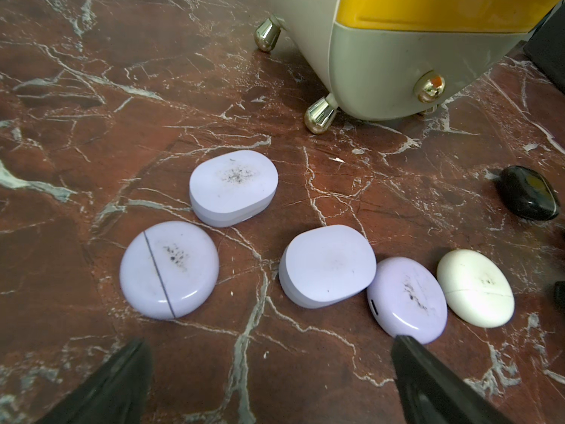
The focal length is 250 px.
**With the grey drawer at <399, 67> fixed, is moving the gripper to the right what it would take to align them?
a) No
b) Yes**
b)

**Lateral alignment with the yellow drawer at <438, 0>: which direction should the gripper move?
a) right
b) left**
a)

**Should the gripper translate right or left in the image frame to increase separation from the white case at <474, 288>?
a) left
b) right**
a)

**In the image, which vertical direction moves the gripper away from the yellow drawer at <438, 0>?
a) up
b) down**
b)

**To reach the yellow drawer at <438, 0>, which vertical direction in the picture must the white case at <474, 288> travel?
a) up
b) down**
a)

